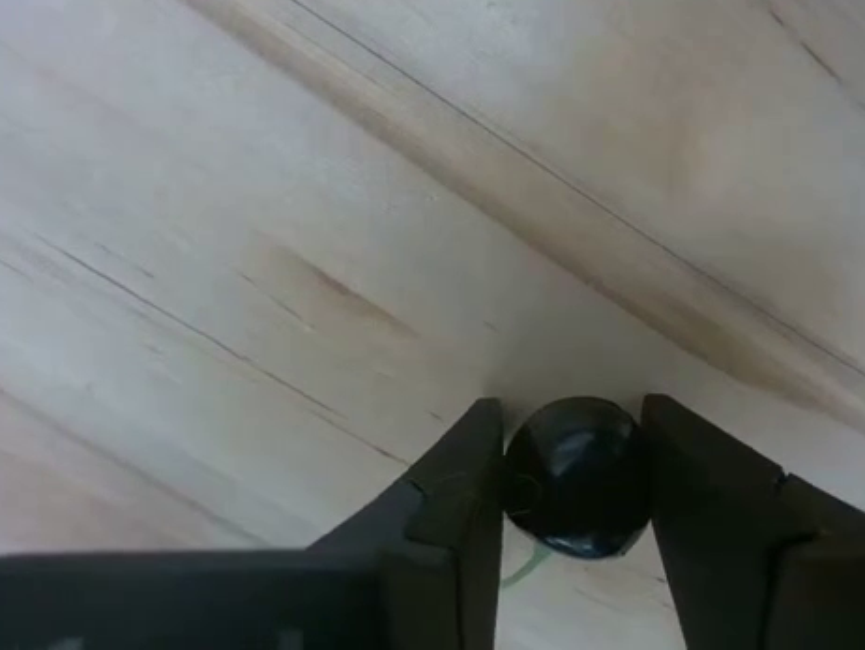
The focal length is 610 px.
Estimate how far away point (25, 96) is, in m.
0.088
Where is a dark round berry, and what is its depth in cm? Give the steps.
Position in the image: (573, 472)
Endpoints: (576, 398), (576, 557)
Apparent size = 557 - 398 = 159 px
Real size ≈ 2.5 cm
Distance = focal length · real size / apparent size = 610 · 2.5 / 159 = 9.6 cm
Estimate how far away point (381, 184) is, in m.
0.091
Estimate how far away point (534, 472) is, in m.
0.094
